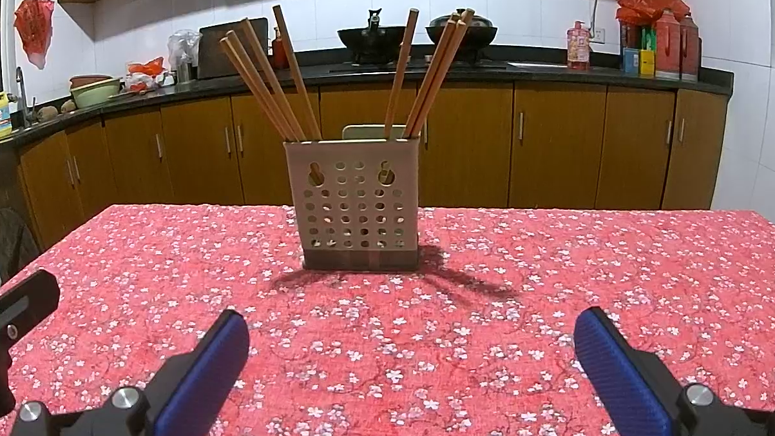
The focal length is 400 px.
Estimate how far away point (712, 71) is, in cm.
154.1
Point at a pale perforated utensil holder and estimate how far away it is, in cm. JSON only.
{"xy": [355, 189], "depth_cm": 38.9}
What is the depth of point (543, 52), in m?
1.948
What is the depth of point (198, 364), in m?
0.078
